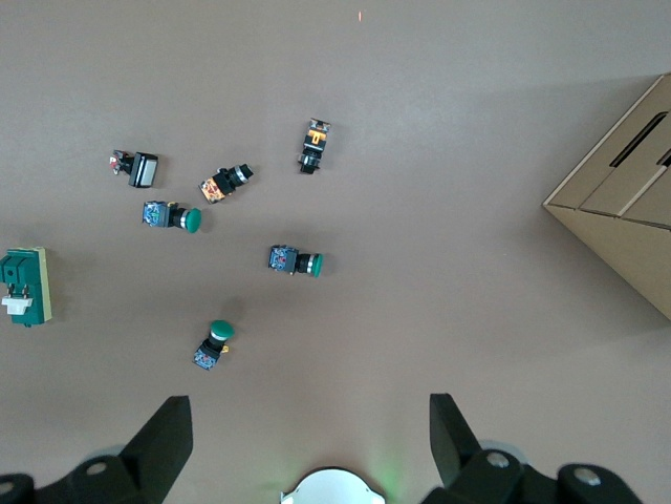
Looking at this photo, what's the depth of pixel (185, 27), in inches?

22.5 in

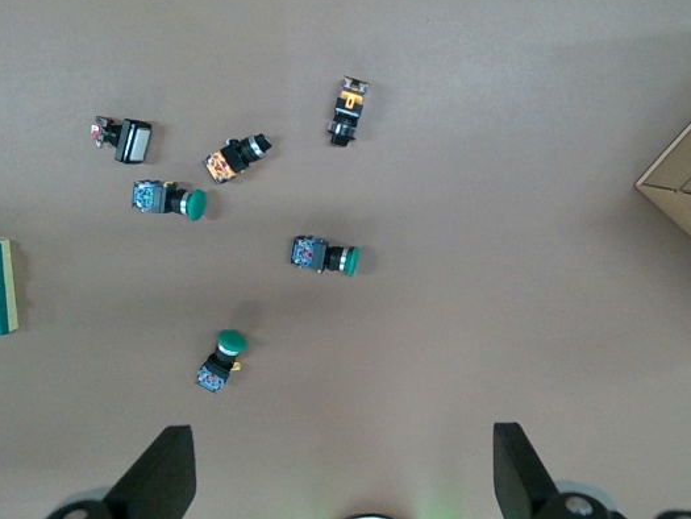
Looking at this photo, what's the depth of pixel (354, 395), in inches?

27.1 in

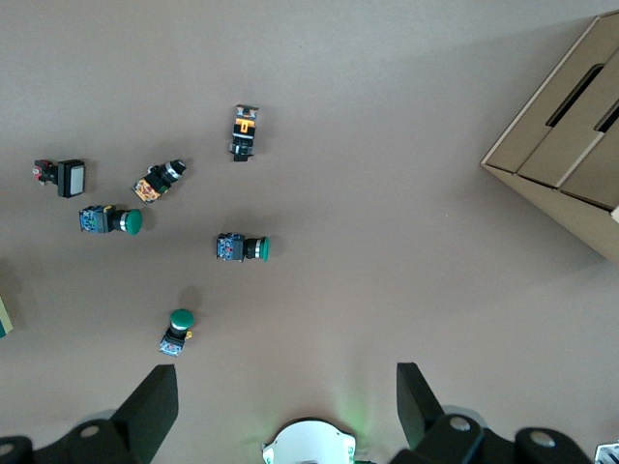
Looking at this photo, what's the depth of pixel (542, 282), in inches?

25.8 in

